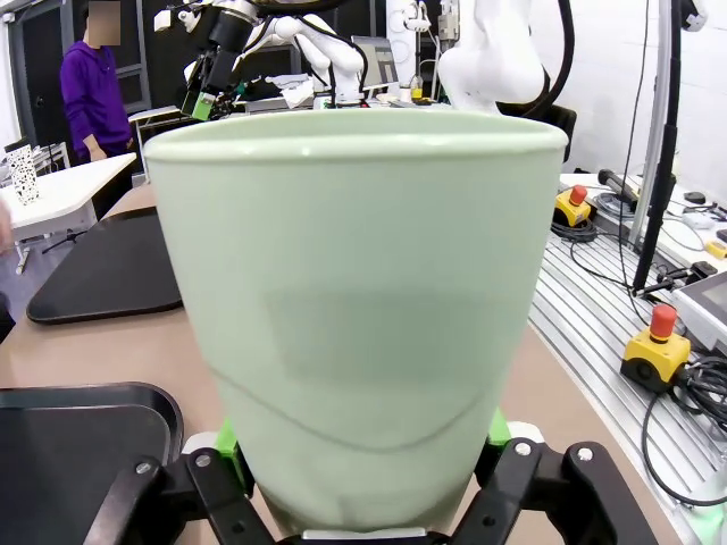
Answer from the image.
checking depth order, point x=360, y=105 or point x=242, y=42 nearer the camera? Answer: Point x=242, y=42 is closer.
